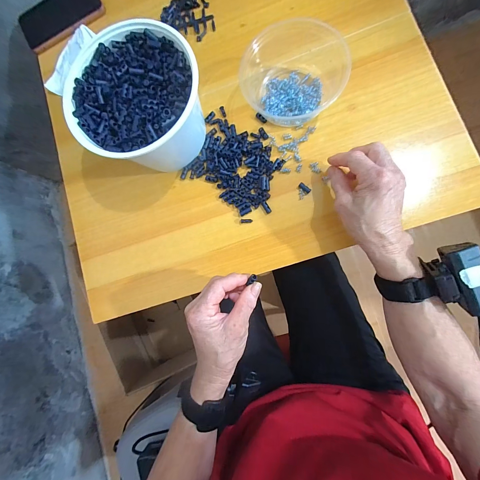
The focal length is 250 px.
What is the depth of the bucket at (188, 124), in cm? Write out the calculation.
Edges: (148, 18), (148, 168)
Actual span: about 20.6 cm
Apparent span = 168 - 18 = 150 px
Distance = focal length * actual span / apparent span = 250 * 20.6 / 150 = 34.3 cm
